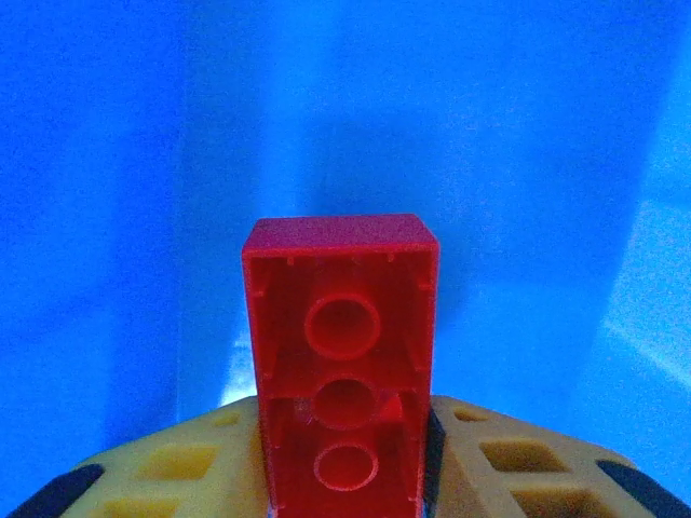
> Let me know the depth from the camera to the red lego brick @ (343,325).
7.8cm
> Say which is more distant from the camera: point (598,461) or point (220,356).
point (220,356)
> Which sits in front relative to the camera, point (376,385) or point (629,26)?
point (376,385)
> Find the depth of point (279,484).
8.4cm
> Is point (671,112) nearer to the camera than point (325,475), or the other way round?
point (325,475)
